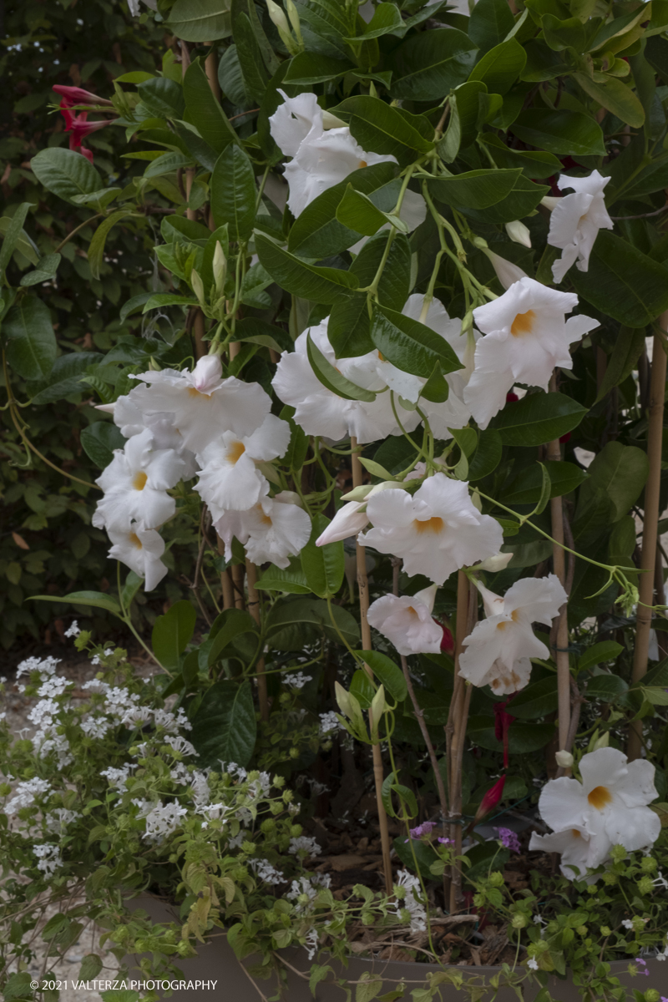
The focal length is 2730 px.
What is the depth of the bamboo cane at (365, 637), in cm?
205.8
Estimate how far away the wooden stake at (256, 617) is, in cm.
223.5
